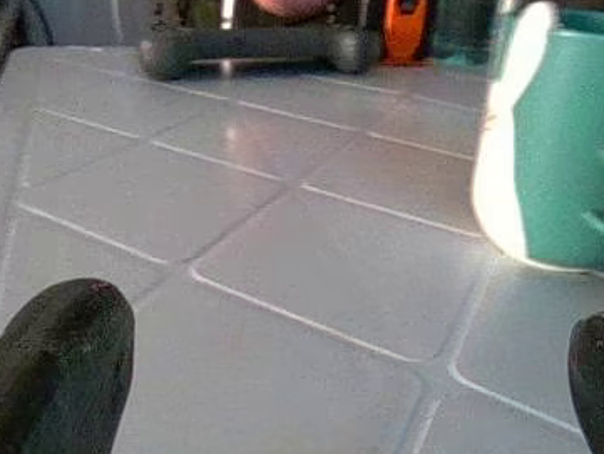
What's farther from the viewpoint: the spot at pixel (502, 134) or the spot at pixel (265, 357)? the spot at pixel (502, 134)
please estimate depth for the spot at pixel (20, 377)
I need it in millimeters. about 69 mm
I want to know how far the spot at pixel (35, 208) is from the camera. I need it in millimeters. about 302 mm
